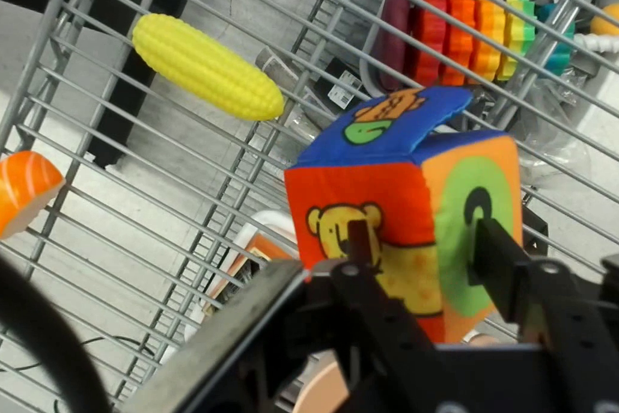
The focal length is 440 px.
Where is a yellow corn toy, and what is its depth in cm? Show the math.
Position in the image: (205, 67)
Endpoints: (135, 25), (280, 115)
Size in the image = √((280 - 135)² + (115 - 25)²) = 171 px
True size ≈ 8.9 cm
Depth = focal length · true size / size in the image = 440 · 8.9 / 171 = 22.9 cm
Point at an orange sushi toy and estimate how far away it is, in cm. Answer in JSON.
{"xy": [15, 194], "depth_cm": 25.4}
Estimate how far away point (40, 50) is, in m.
0.271
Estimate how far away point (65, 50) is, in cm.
28.6
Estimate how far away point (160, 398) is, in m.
0.082
